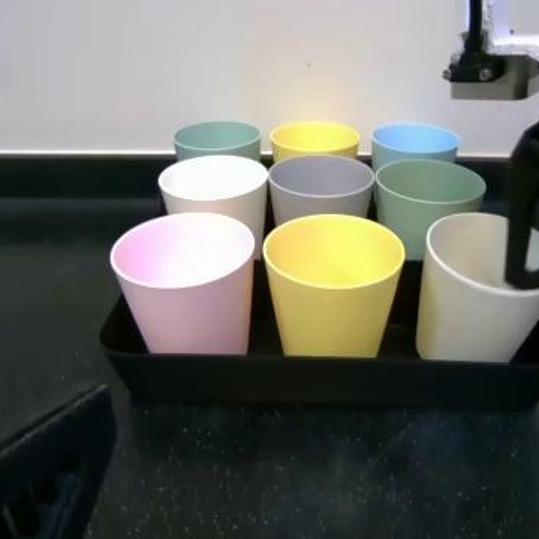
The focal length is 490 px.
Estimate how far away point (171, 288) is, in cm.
22.6
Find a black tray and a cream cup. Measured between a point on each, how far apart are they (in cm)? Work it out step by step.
Black tray: at (330, 379), depth: about 26.0 cm
Cream cup: at (472, 306), depth: about 24.5 cm
Difference across the image: about 8.2 cm
Depth difference = 26.0 - 24.5 = 1.5 cm
Distance = sqrt(difference across the image^2 + depth difference^2) = sqrt(8.2^2 + 1.5^2) = 8.3 cm
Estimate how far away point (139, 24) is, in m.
0.42
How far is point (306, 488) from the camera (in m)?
0.23
